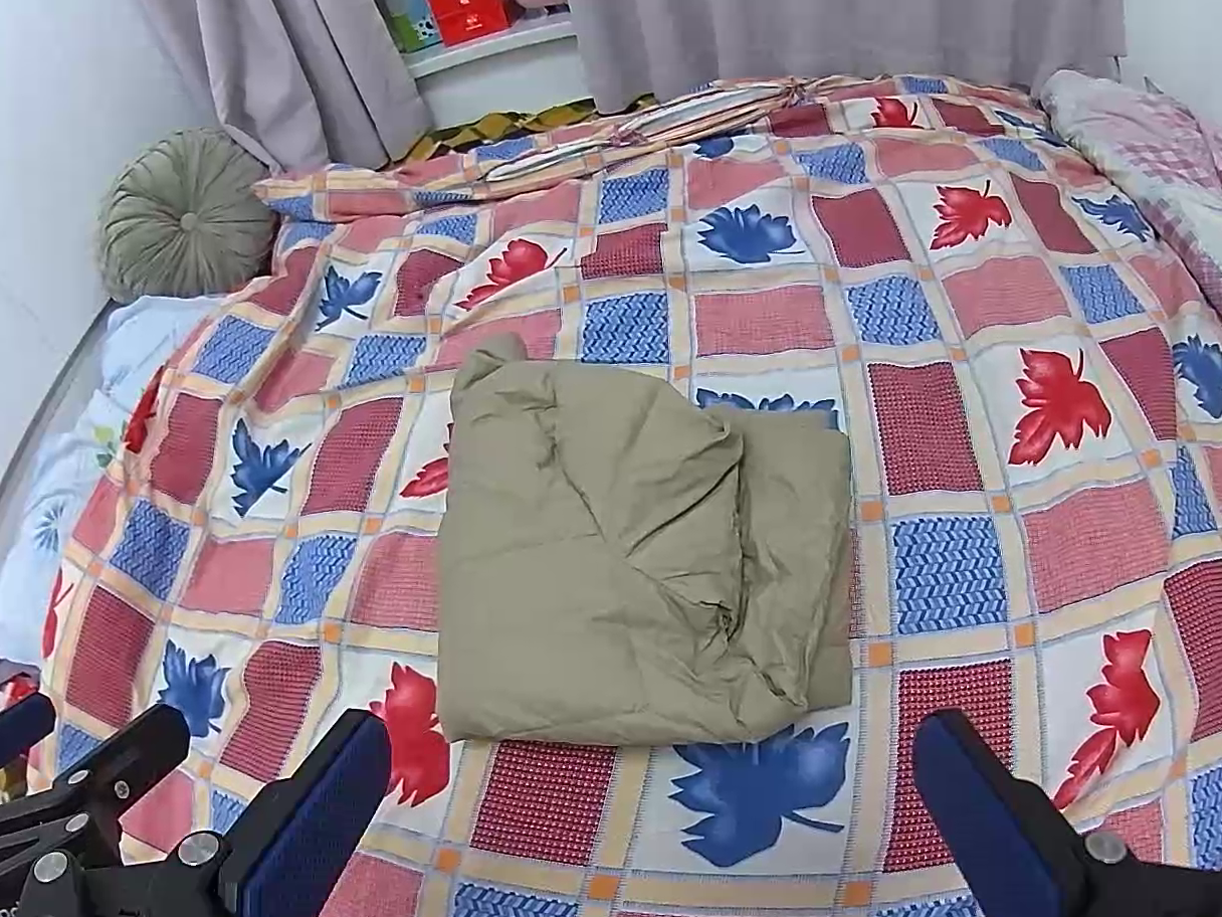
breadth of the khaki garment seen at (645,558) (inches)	11.8
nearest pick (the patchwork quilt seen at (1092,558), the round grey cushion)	patchwork quilt
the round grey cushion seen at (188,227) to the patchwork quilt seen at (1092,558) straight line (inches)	53.3
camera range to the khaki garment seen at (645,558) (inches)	15.9
